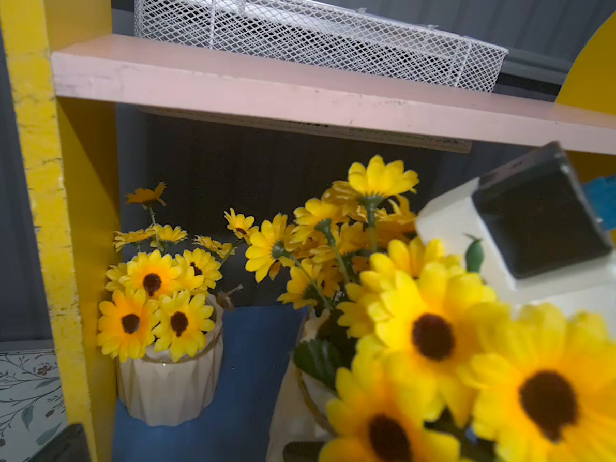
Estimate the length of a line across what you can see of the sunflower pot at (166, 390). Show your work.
Real size ≈ 9.3 cm
Edges: (129, 412), (223, 340)
Apparent size = √((223 − 129)² + (412 − 340)²) = 118 px
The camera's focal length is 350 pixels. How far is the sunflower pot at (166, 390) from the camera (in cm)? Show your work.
Distance from the camera = focal length × real size / apparent size = 350 × 9.3 / 118 = 27.6 cm
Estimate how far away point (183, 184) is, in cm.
49.1
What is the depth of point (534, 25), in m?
0.50
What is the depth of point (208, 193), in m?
0.51
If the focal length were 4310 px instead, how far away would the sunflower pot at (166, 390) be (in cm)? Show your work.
Distance from the camera = focal length × real size / apparent size = 4310 × 9.3 / 118 = 339.7 cm
